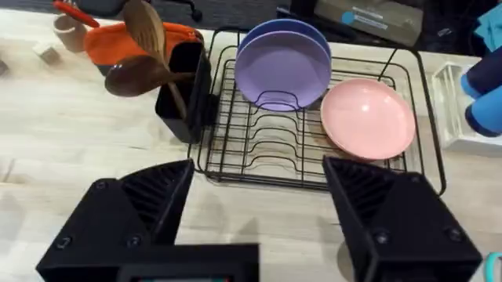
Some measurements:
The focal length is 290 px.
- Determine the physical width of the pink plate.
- Around 17.2 cm
